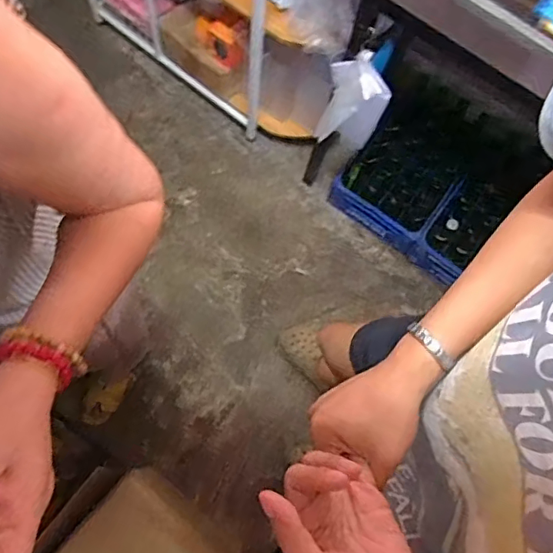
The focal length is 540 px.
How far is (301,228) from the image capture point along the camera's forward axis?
1526 millimetres

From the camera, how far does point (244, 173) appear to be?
5.123 feet

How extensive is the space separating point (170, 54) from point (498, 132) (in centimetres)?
92.9

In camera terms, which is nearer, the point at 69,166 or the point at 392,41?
the point at 69,166

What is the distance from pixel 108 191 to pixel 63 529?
31.25 inches

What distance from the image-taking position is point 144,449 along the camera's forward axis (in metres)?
1.282

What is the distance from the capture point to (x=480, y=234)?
1345mm

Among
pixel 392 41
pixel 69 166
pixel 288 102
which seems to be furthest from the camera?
pixel 288 102

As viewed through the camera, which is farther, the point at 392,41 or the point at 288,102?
the point at 288,102

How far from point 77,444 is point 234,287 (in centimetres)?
53.5

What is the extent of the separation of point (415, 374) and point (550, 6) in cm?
71.5

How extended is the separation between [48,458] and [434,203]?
1.216m

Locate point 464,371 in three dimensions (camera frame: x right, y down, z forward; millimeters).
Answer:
(140, 69, 401)

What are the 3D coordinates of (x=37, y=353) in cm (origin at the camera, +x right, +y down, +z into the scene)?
(-15.1, 4.8, 34.6)

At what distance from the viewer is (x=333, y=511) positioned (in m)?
0.401

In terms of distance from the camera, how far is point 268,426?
135.8 centimetres

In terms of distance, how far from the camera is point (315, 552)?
0.351 metres

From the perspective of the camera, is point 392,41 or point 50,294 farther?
point 392,41

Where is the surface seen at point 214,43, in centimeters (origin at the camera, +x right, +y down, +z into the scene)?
(-16.0, -61.0, 139.8)

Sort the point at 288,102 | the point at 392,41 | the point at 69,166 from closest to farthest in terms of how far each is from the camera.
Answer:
the point at 69,166
the point at 392,41
the point at 288,102

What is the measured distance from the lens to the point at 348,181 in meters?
1.466

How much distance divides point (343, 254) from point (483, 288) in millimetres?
1074

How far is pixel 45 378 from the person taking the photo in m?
0.340
